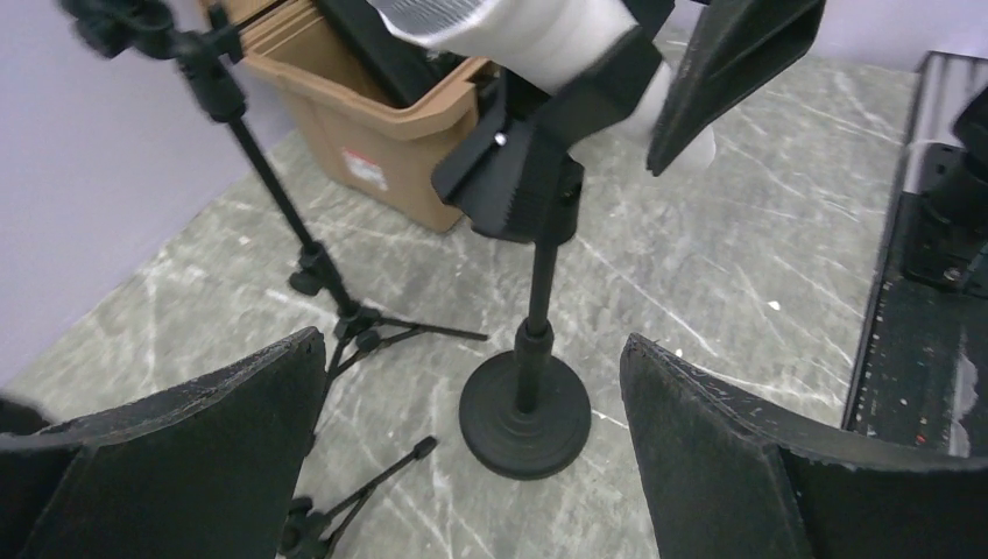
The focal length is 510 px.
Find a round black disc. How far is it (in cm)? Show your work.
Pixel: (526, 445)
Edge pixels: (459, 415), (590, 415)
Apparent size = 590 - 459 = 131 px
True size ~ 10.9 cm
Depth = focal length * true size / apparent size = 510 * 10.9 / 131 = 42.4 cm
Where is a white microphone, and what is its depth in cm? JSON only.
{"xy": [543, 37], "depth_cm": 13.5}
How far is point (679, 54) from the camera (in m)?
0.70
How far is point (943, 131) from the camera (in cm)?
56.8
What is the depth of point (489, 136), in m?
0.16
